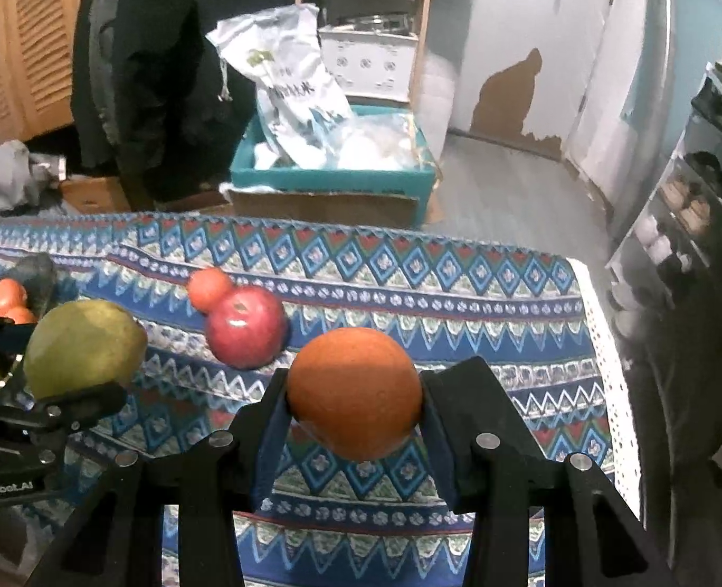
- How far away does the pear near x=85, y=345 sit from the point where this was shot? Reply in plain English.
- It's roughly 11.4 cm from the lens.
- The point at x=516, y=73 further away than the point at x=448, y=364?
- yes
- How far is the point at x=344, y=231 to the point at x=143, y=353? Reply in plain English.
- It comes to 25.2 cm.
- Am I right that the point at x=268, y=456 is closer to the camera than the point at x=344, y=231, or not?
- yes
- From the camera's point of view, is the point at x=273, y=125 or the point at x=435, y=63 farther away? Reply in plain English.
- The point at x=435, y=63 is deeper.
